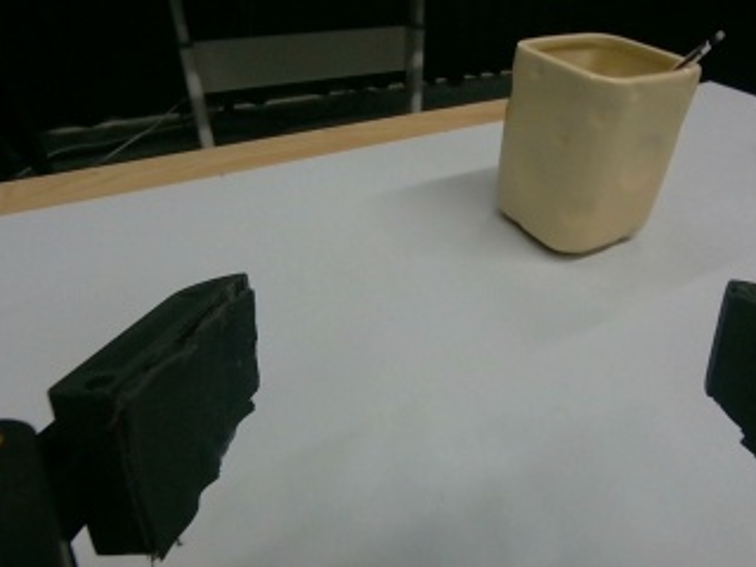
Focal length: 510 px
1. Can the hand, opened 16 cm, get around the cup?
Yes
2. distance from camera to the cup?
26.8 cm
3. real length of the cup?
14.2 cm
